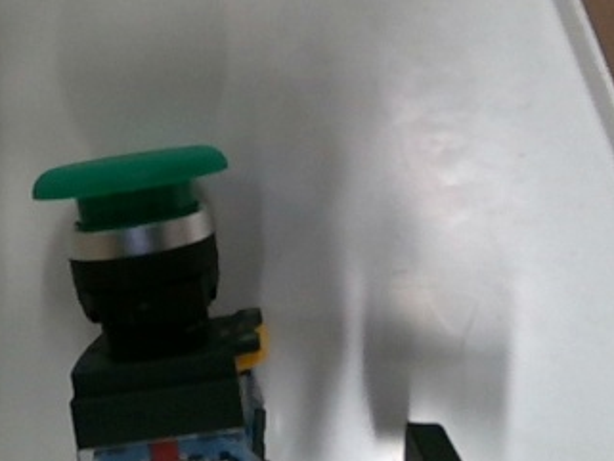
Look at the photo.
Question: Camera-to-button at column 150, row 341 range, in mm?
Answer: 141

Question: sideways offset the button at column 150, row 341 vs gripper
(Unit: mm) Use signs: + is right.
Answer: -7

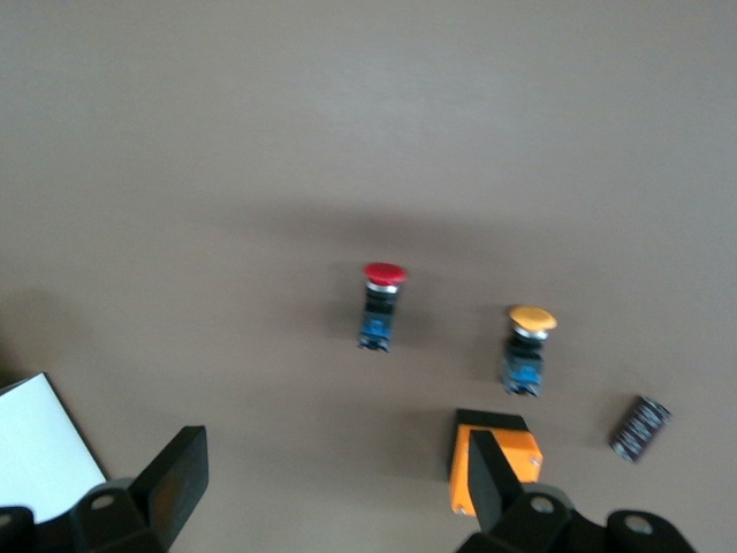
Question: Camera-to-small dark cylinder at column 636, row 427 range, in mm?
Answer: 440

Question: sideways offset the orange box at column 524, row 454 vs gripper
(Unit: mm) Positive means right.
Answer: 154

